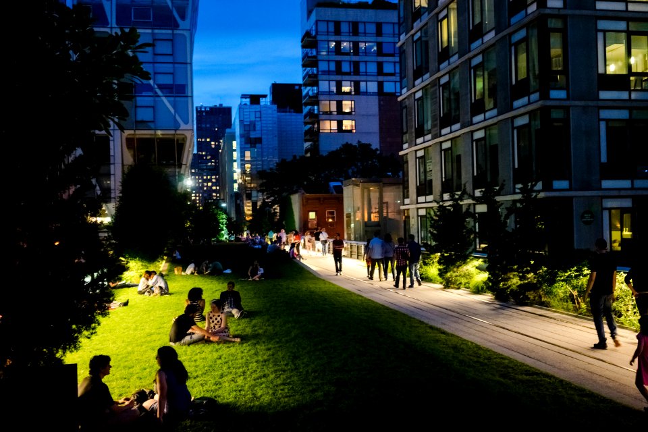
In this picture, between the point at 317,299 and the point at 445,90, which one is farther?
the point at 445,90

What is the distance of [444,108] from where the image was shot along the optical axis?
32.1 meters

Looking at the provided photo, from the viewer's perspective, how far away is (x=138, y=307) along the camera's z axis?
18484 mm

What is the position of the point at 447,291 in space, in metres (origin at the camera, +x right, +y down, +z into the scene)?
(4.29, 2.63, 19.53)

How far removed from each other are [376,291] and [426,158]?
16.4 meters

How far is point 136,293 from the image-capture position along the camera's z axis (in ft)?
73.4

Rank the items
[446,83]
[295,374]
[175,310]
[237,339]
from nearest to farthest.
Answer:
1. [295,374]
2. [237,339]
3. [175,310]
4. [446,83]

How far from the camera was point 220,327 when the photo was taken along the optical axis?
12508 millimetres

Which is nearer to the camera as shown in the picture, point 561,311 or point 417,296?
point 561,311

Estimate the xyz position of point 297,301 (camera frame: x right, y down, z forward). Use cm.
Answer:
(-87, 278, 1836)

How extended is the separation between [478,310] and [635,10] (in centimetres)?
1696

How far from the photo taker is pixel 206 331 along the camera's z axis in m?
12.0

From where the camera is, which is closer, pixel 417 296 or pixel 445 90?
pixel 417 296

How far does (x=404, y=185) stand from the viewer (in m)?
38.2

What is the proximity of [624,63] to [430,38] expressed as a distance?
461 inches

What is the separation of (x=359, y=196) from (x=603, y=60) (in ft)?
87.8

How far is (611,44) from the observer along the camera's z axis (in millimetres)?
24219

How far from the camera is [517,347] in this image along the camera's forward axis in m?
10.9

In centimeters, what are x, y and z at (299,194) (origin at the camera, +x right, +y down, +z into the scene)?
(-285, -246, 6538)

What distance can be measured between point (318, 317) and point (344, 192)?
120 ft

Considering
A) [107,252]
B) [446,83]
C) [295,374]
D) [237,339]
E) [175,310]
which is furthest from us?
[446,83]

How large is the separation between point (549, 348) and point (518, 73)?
57.6 feet

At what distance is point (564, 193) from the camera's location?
23656mm
